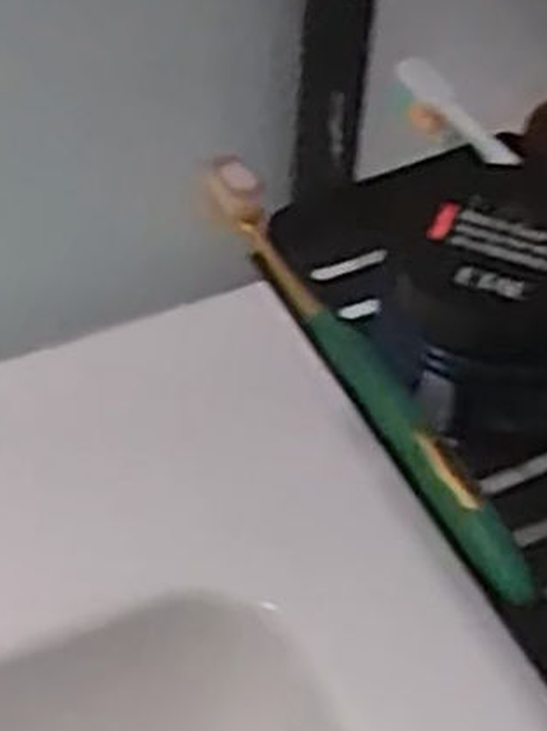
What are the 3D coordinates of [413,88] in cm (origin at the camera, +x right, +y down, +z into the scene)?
(5.2, -10.1, 50.9)

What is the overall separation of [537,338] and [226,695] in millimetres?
213

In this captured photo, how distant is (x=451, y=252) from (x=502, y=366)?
38mm

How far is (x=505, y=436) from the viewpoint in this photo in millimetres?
389

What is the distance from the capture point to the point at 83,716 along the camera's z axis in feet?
1.698

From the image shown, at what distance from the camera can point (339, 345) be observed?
0.405 m

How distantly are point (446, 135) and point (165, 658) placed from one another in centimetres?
22.1

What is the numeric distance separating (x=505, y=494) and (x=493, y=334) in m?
0.047

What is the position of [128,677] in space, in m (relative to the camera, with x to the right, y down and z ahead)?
(-0.056, 0.121, 0.514)

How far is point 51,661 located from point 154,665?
0.132 feet

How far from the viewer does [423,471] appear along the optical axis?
38.0 cm

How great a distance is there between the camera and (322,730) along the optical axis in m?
0.506

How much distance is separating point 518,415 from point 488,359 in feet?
0.065

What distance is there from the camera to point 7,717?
1.698ft

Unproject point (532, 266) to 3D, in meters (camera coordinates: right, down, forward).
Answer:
(0.073, -0.027, 0.384)

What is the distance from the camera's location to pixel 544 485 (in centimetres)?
38.5

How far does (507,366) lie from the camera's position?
1.234ft

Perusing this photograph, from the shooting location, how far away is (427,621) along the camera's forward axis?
515mm
